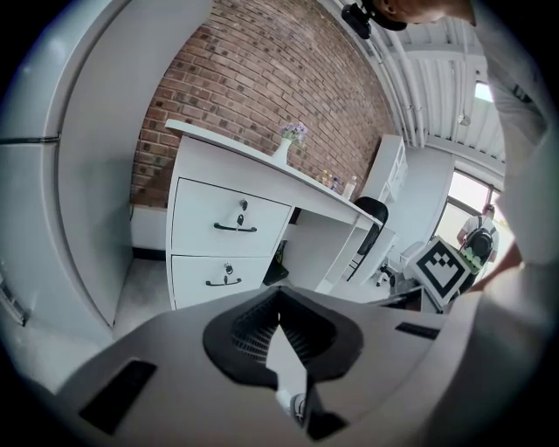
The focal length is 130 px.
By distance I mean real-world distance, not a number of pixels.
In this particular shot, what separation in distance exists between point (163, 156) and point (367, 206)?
1.89m

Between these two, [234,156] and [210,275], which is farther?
[210,275]

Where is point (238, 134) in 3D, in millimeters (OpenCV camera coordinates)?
(-242, -522, 670)

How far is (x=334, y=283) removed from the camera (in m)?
1.07

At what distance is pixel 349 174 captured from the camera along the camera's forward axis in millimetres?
1371

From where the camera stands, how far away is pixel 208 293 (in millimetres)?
373

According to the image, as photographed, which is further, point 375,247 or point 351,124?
point 375,247

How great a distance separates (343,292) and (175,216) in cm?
153.5

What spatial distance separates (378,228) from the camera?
1290mm

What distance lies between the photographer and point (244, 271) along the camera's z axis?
411 millimetres

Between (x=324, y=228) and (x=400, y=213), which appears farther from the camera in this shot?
(x=400, y=213)

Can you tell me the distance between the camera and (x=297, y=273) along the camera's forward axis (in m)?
1.02

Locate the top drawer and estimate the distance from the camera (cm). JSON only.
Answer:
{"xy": [229, 218], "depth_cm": 31.0}

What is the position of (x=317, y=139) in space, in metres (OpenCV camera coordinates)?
(0.310, -0.685, 0.953)

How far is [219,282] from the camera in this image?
37.5 centimetres

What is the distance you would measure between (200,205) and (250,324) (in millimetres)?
268

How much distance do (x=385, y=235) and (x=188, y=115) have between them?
1.98m

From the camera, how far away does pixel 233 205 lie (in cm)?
30.2
